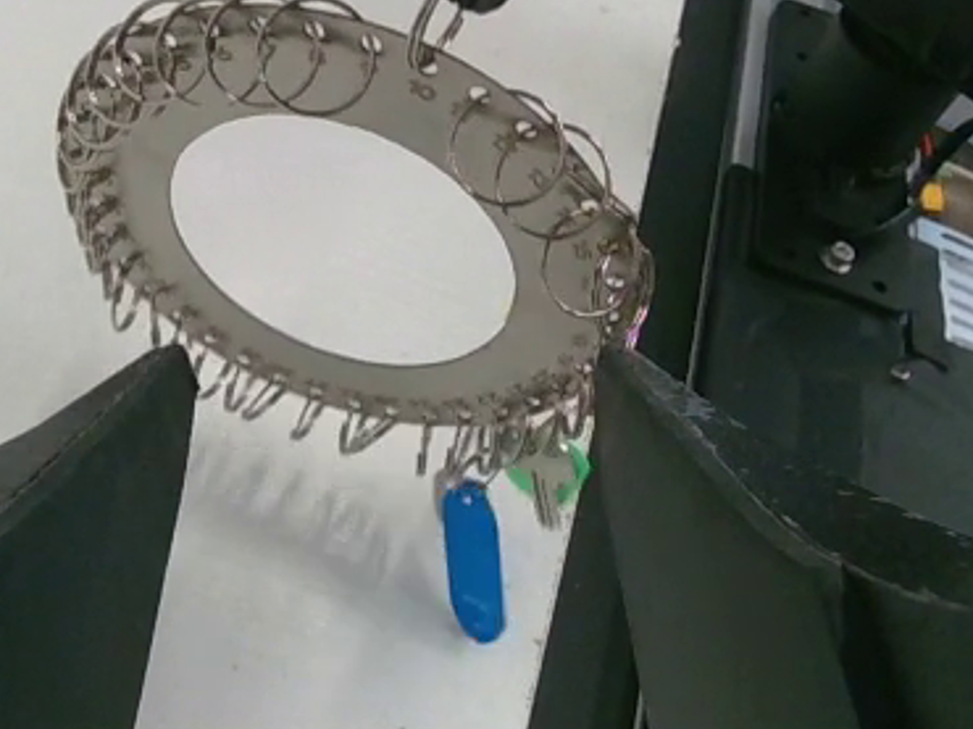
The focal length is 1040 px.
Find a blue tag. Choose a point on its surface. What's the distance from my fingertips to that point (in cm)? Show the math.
Where the fingertips would meet: at (389, 371), depth ≈ 14.9 cm
Blue tag: at (466, 514), depth ≈ 30.4 cm
Forward = object depth - fingertip depth = 30.4 - 14.9 = 15.5 cm
Right of the fingertips ≈ 2.1 cm
Down from the fingertips ≈ 6.0 cm
Straight-line distance = √(forward² + right² + down²) = √(15.5² + 2.1² + 6.0²) = 16.8 cm
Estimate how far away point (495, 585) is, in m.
0.305
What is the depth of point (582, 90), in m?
0.486
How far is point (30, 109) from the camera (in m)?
0.406
